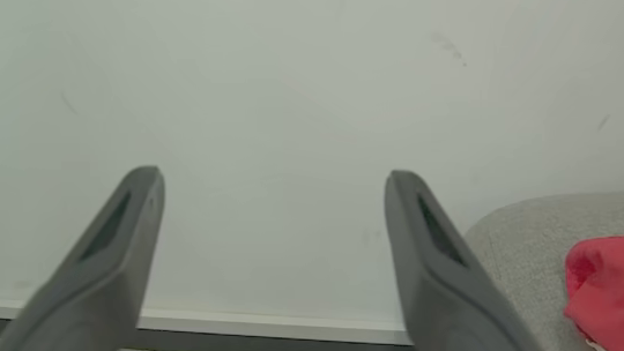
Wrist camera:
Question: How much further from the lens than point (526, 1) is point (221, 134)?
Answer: About 97mm

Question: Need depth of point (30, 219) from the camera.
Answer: About 718mm

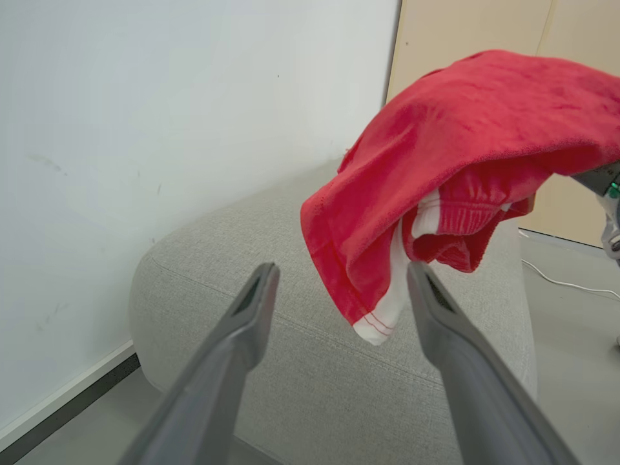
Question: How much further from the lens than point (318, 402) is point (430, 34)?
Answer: About 975mm

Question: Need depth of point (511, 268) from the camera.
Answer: About 445mm

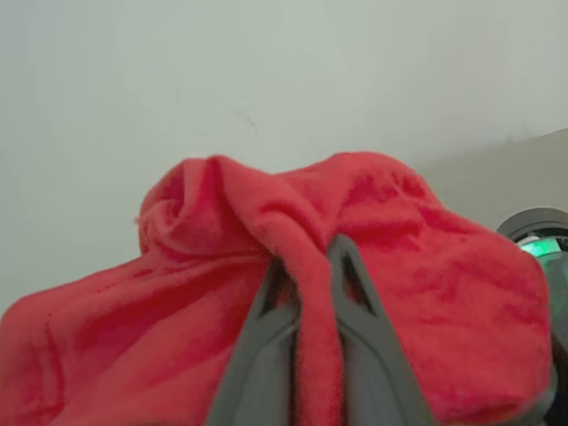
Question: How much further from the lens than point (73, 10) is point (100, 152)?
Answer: About 75mm

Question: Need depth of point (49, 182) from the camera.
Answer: About 521mm

